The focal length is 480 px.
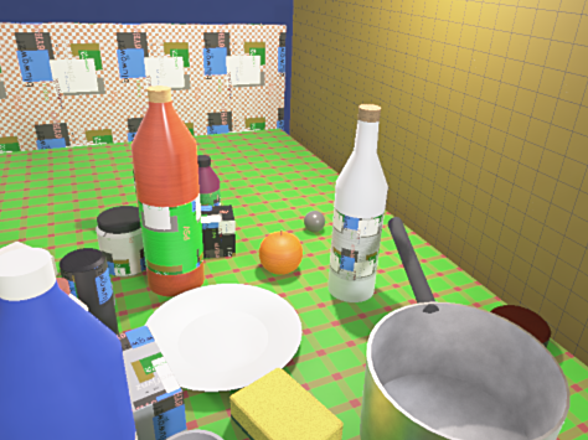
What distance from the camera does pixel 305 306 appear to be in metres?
0.749

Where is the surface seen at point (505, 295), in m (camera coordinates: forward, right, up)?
(0.823, 0.367, -0.131)

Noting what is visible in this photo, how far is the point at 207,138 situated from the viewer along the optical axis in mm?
1436

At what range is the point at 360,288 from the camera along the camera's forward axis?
0.750m

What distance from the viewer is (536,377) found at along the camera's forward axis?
524 millimetres

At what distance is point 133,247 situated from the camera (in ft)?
2.565

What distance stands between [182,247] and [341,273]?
0.242 meters

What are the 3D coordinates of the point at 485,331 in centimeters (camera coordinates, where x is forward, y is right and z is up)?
(57.3, 23.0, -13.4)

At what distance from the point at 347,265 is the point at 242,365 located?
0.701 feet

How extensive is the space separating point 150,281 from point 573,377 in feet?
2.036

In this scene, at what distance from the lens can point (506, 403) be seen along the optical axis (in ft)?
1.888

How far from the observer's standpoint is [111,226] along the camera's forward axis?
0.761m

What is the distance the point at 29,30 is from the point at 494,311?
3.903ft

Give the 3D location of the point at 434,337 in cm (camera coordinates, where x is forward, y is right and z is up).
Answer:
(59.9, 17.6, -14.8)

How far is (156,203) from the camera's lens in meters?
0.688

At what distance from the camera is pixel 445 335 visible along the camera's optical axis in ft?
1.955
